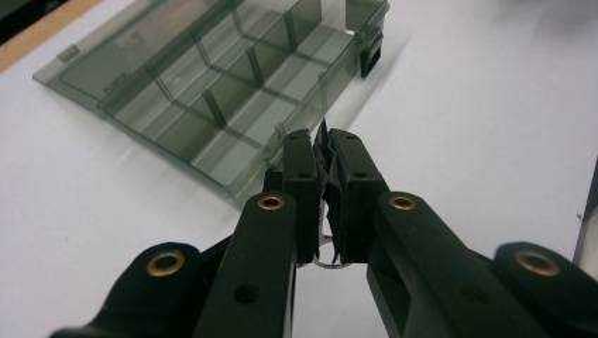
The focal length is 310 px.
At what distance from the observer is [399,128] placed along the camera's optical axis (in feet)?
0.720

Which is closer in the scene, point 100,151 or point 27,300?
point 27,300

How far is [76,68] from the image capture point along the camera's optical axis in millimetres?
300

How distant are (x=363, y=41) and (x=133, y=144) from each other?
196 mm

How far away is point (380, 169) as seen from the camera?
8.05 inches

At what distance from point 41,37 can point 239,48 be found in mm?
276

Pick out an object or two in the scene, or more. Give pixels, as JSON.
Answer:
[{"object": "small bent wire clip", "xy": [325, 261]}]

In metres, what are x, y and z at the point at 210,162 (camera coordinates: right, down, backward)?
(-0.065, -0.005, -0.225)

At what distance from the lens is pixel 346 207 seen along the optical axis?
0.085 meters

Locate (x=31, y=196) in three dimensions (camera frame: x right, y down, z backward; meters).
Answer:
(-0.204, 0.021, -0.232)

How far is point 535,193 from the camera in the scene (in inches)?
7.18

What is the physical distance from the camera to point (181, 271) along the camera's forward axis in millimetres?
58

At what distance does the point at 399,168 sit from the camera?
203 millimetres

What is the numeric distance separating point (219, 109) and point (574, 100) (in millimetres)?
252

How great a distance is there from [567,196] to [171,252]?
0.716 feet

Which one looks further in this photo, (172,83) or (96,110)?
(172,83)

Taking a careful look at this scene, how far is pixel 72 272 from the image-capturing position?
195 mm
